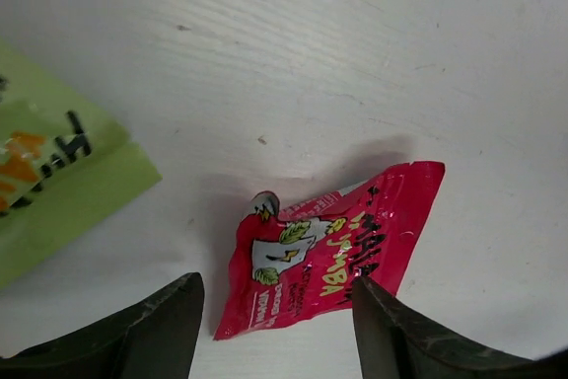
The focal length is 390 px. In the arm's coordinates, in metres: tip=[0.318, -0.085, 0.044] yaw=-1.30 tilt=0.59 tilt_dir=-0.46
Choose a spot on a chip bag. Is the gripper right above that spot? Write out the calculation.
Chip bag: at (298, 259)
Going straight down, the gripper lands at: (264, 270)
Offset right in the picture: about 0.016 m
Offset up in the picture: about 0.002 m
Picture right, in the arm's axes = (cos(yaw), sin(yaw)) = (cos(-1.30), sin(-1.30)) = (0.267, -0.964)
Picture up, in the arm's axes = (-sin(yaw), cos(yaw)) = (0.964, 0.267)
Move = offset right * picture right + offset up * picture up = 0.016 * (0.267, -0.964) + 0.002 * (0.964, 0.267) = (0.006, -0.015) m
Goal = tip + move = (0.318, -0.085) + (0.006, -0.015) = (0.324, -0.100) m
Distance to move = sqrt(0.006^2 + (-0.015)^2) = 0.016 m
Lined up (within 0.02 m)? 0.016 < 0.02, so yes
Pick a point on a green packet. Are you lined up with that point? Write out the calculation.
Green packet: at (61, 165)
Going straight down, the gripper lands at: (264, 270)
Offset right in the picture: about -0.064 m
Offset up in the picture: about 0.050 m
Picture right, in the arm's axes = (cos(yaw), sin(yaw)) = (cos(-1.30), sin(-1.30)) = (0.267, -0.964)
Picture up, in the arm's axes = (-sin(yaw), cos(yaw)) = (0.964, 0.267)
Move = offset right * picture right + offset up * picture up = -0.064 * (0.267, -0.964) + 0.050 * (0.964, 0.267) = (0.031, 0.075) m
Goal = tip + move = (0.318, -0.085) + (0.031, 0.075) = (0.349, -0.010) m
Distance to move = sqrt(0.031^2 + 0.075^2) = 0.081 m
Lined up (within 0.02 m)? 0.081 >= 0.02, so no
